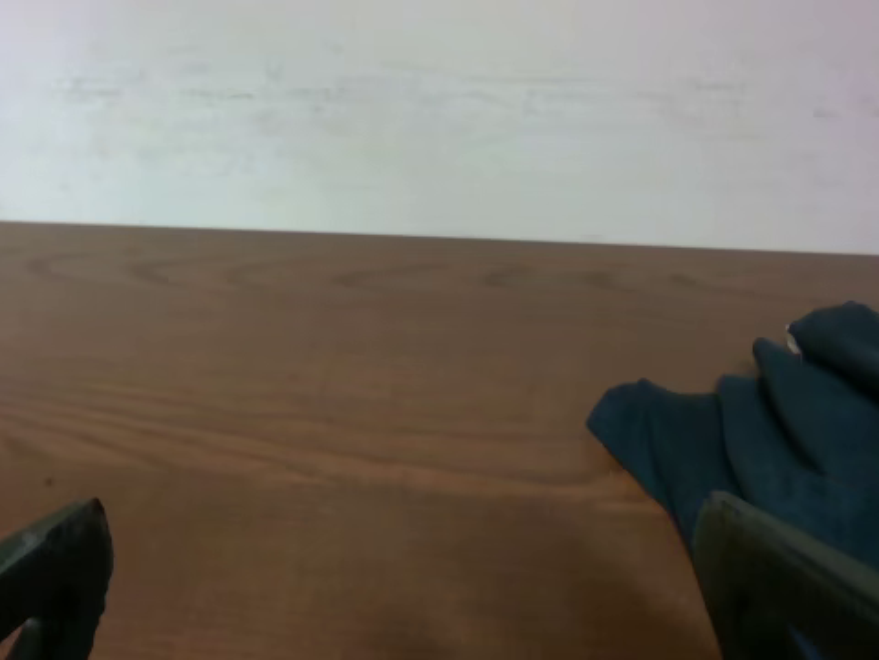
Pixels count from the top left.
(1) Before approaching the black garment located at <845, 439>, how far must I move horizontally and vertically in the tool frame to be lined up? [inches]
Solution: right 9.0; down 4.2
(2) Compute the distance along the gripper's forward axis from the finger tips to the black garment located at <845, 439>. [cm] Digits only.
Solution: 18.2
